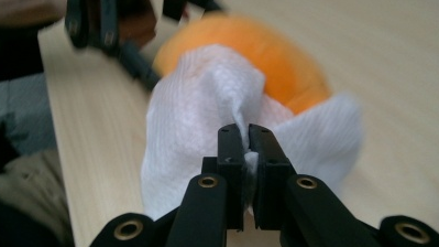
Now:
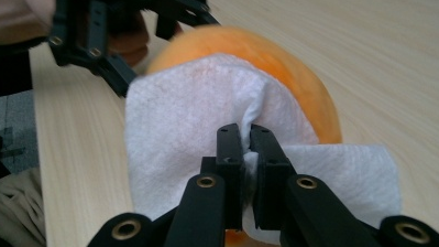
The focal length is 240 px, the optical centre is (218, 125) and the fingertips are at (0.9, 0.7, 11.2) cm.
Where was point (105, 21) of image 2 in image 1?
[114, 6]
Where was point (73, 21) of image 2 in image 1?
[84, 4]
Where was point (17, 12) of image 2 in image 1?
out of view
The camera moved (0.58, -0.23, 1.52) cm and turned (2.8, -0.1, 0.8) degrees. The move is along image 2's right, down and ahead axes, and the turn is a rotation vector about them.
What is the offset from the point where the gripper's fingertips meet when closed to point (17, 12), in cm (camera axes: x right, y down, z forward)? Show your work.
Match in image 1: out of view, so can't triangulate
Depth ≈ 21.9 cm
Right of the camera ≈ -18.6 cm
Down from the camera ≈ -10.4 cm
Offset = (right, down, depth) - fingertips = (-18.6, -10.4, 21.9) - (0.9, 0.7, 11.2) = (-19.5, -11.1, 10.7) cm
Between the fingers? no
